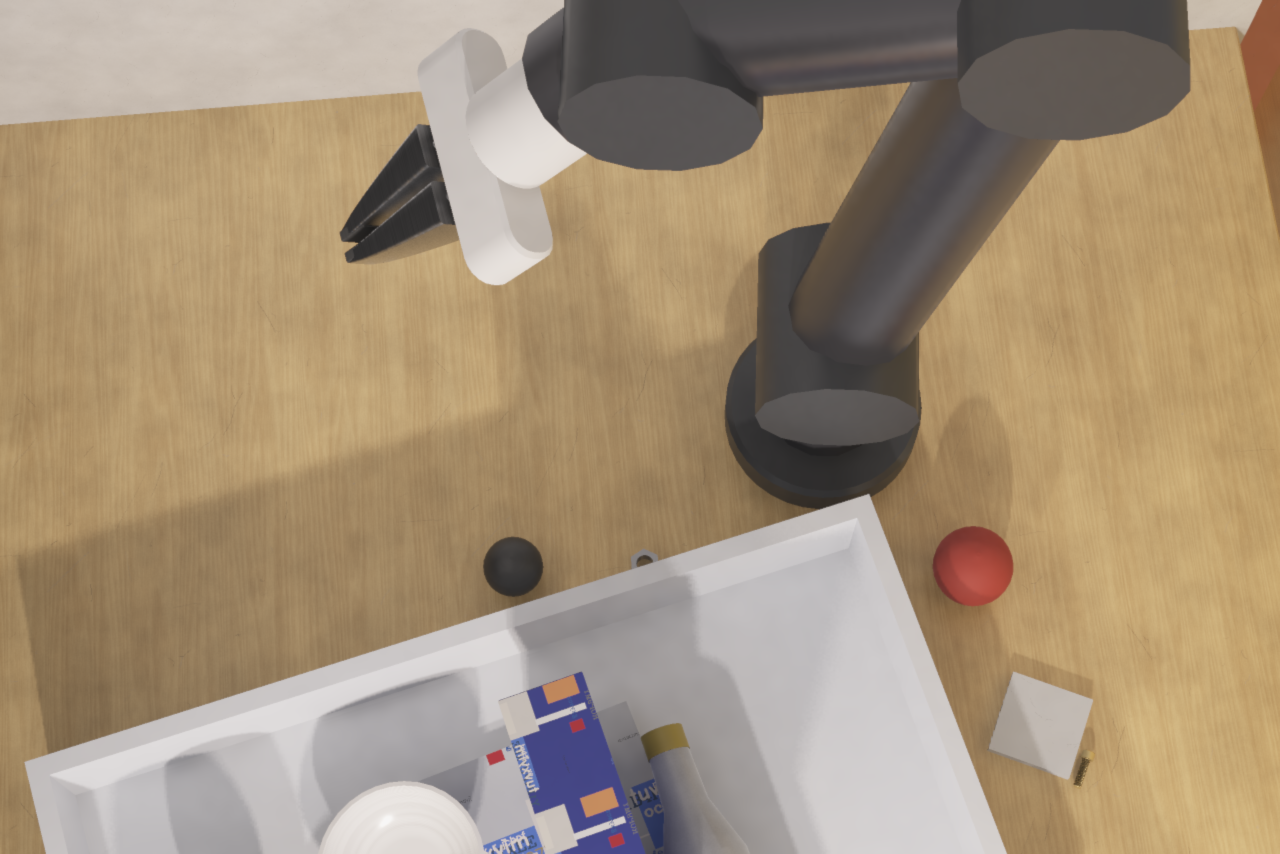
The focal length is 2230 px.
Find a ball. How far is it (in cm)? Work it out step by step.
Pixel: (513, 566)
Endpoints: (483, 567), (542, 567)
Size in the image = 542 - 483 = 59 px
Actual size ~ 4.2 cm
Depth = focal length * actual size / size in the image = 2230 * 4.2 / 59 = 158.7 cm
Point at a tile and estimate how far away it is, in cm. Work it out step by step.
Pixel: (1040, 725)
Endpoints: (1000, 712), (1080, 739)
Size in the image = sqrt((1080 - 1000)**2 + (739 - 712)**2) = 84 px
Actual size ~ 5.9 cm
Depth = focal length * actual size / size in the image = 2230 * 5.9 / 84 = 156.6 cm
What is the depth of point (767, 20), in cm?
111.6
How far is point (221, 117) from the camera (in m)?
1.74
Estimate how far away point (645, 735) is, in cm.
151.8
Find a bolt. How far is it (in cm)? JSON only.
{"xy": [1083, 768], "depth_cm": 155.3}
